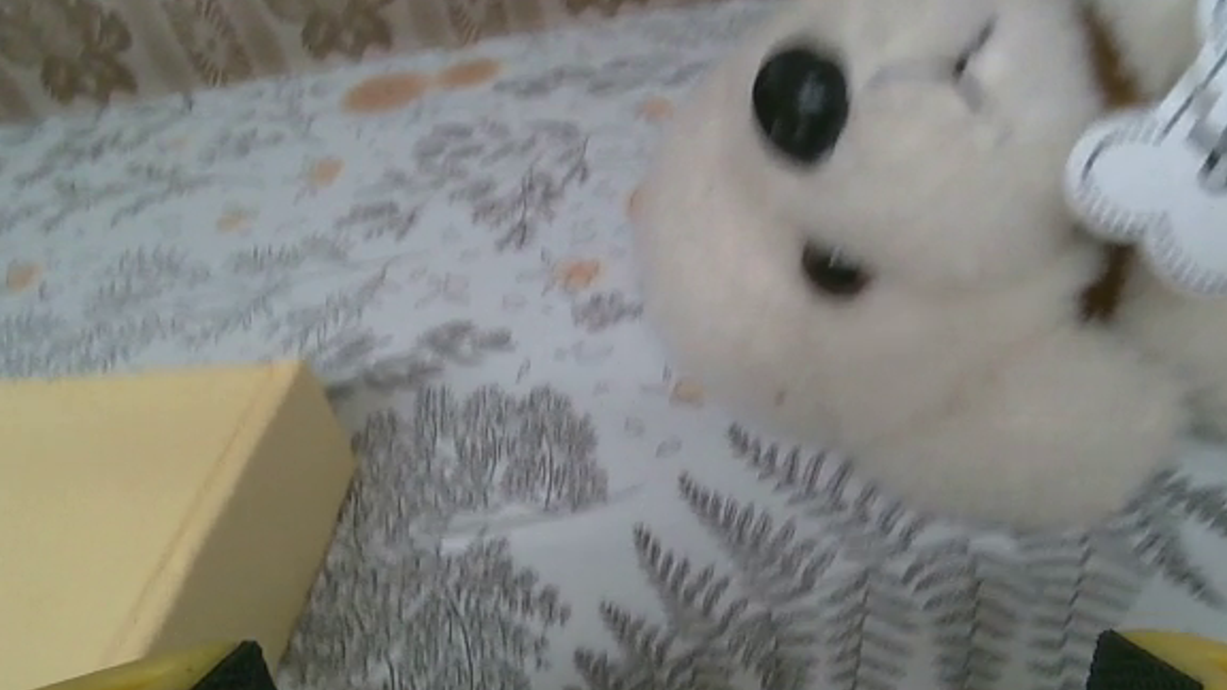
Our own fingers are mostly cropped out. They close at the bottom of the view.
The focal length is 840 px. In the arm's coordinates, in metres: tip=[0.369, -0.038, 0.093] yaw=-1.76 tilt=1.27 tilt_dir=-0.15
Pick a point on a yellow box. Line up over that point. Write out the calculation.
Yellow box: pixel (165, 503)
Spot straight below the gripper: below the picture
Gap right in the picture ≈ -0.108 m
Gap up in the picture ≈ 0.061 m
Picture right, in the arm's axes = (cos(yaw), sin(yaw)) = (cos(-1.76), sin(-1.76)) = (-0.188, -0.982)
Picture up, in the arm's axes = (-sin(yaw), cos(yaw)) = (0.982, -0.188)
Move = gap right · picture right + gap up · picture up = -0.108 · (-0.188, -0.982) + 0.061 · (0.982, -0.188) = (0.080, 0.095) m
Goal = tip + move = (0.369, -0.038) + (0.080, 0.095) = (0.449, 0.057) m
Length of the move = √(0.080² + 0.095²) = 0.124 m
Lined up already (within 0.02 m)? 0.124 ≥ 0.02, so no
